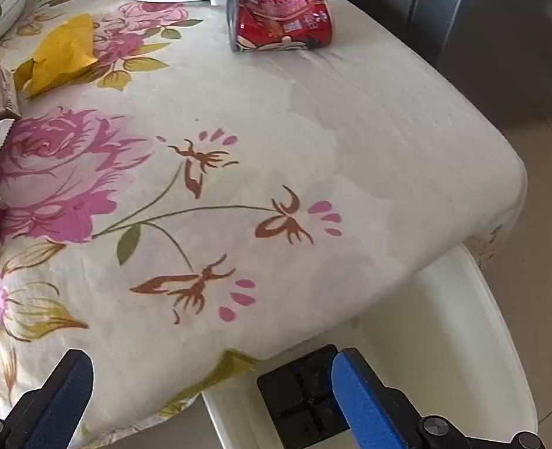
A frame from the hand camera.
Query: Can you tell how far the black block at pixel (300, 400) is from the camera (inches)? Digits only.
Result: 15.9
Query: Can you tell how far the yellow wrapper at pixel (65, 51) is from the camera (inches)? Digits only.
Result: 10.3
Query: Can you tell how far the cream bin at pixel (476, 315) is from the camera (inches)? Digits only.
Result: 10.1
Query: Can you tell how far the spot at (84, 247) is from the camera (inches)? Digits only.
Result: 7.7
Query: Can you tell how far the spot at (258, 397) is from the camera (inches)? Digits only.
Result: 16.6
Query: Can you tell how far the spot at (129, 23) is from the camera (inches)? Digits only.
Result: 12.3
